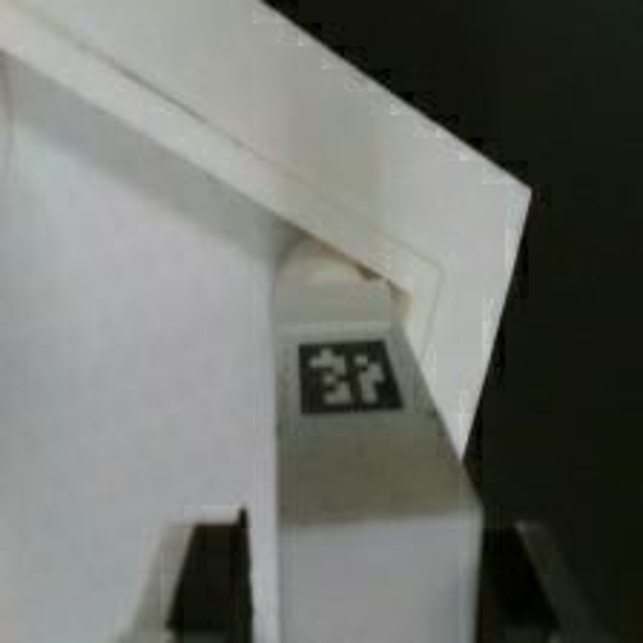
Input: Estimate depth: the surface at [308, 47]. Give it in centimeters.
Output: roughly 11.9 centimeters
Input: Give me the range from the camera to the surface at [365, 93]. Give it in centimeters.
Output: roughly 12.3 centimeters
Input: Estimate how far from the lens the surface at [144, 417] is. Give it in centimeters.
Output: roughly 15.9 centimeters
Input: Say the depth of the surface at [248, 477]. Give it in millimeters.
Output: roughly 168 millimeters
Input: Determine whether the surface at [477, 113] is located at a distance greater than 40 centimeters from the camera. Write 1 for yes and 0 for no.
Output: 0
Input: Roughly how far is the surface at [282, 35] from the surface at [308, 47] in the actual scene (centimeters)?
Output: roughly 0.7 centimeters
